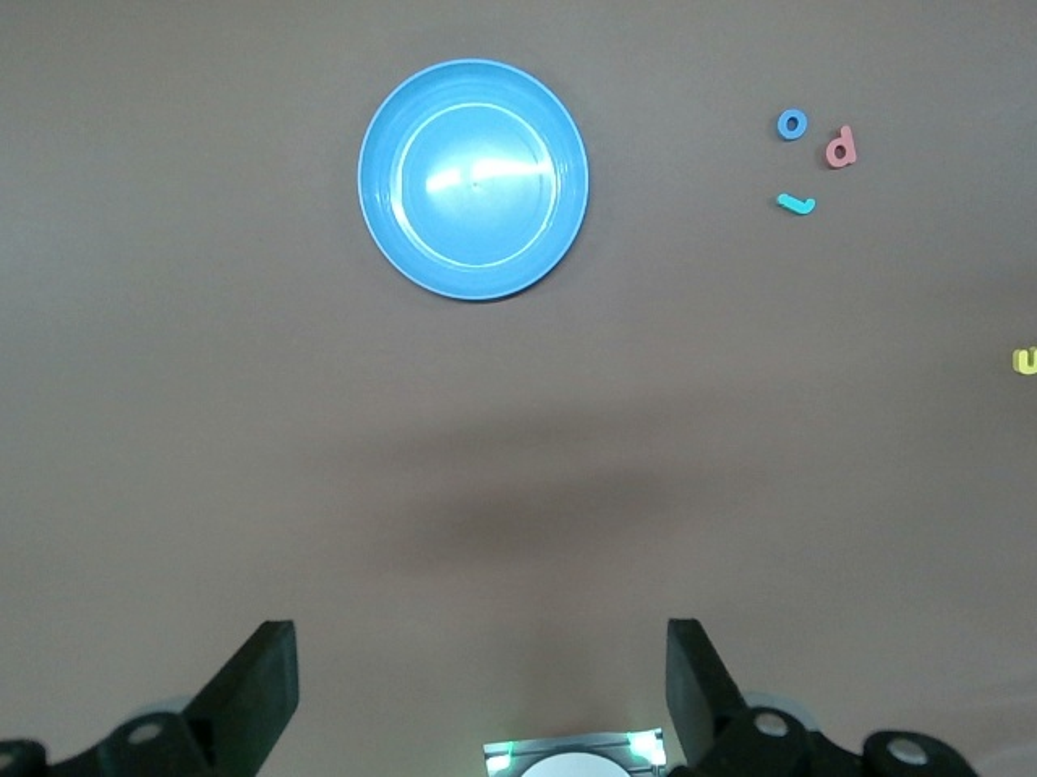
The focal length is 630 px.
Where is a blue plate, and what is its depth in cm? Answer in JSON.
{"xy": [473, 185], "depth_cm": 55.5}
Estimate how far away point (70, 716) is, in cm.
67.0
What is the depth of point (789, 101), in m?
0.545
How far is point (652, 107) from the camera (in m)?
0.546
